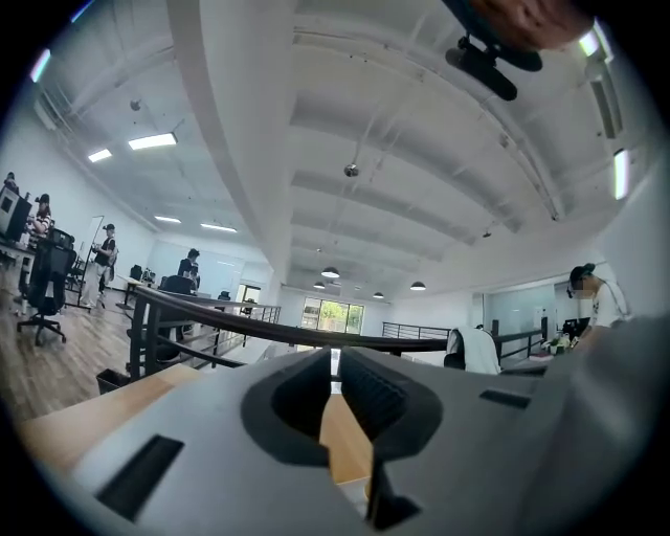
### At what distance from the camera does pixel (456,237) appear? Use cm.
roughly 358.5 centimeters

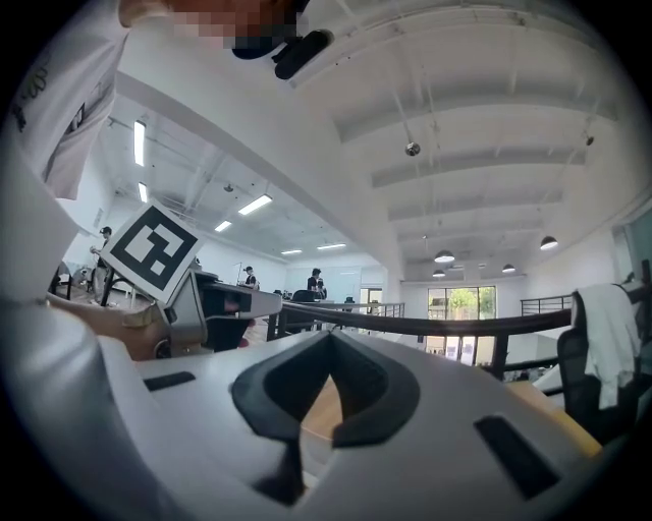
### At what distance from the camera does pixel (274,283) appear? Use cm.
roughly 554.8 centimeters

